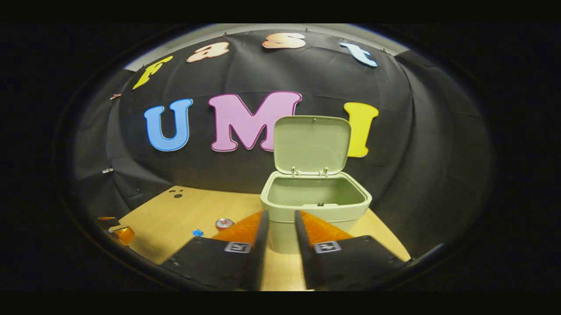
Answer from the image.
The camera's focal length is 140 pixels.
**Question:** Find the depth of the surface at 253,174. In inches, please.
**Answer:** approximately 25.9 inches

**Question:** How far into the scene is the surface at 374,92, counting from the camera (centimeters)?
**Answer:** approximately 43.3 centimeters

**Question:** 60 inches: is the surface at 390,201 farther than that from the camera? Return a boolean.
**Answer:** false

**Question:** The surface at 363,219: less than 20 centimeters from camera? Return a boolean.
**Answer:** false

